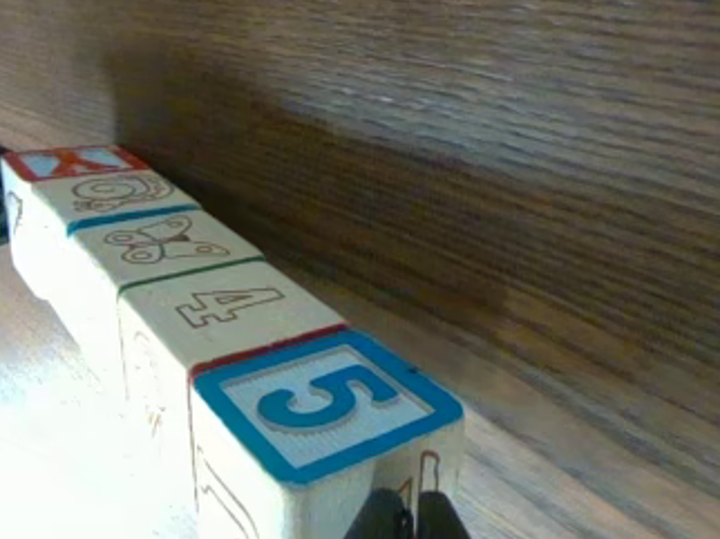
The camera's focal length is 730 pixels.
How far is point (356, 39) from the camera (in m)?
0.131
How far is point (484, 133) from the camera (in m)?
0.116
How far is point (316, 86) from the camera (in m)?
0.142
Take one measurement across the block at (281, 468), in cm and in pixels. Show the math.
Real span ~ 4.1 cm
Endpoints: (202, 537), (405, 362)
Span in the image = sqrt((405 - 202)**2 + (537 - 362)**2) = 268 px
